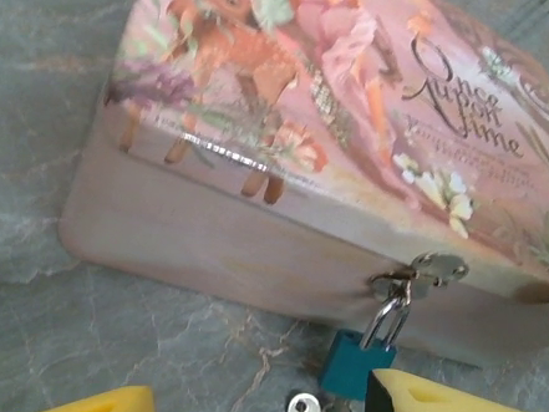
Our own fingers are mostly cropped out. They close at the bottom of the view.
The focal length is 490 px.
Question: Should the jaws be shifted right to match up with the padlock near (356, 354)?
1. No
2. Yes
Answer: 2

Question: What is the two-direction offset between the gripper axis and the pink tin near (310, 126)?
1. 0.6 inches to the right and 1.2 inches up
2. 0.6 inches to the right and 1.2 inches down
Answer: 1

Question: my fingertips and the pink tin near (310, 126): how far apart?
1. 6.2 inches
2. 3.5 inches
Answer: 2

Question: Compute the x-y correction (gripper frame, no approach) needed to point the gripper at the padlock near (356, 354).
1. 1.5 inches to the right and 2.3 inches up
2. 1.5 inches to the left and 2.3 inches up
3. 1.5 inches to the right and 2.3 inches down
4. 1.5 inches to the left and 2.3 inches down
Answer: 3

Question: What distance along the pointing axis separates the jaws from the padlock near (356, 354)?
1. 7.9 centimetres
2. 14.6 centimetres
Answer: 1

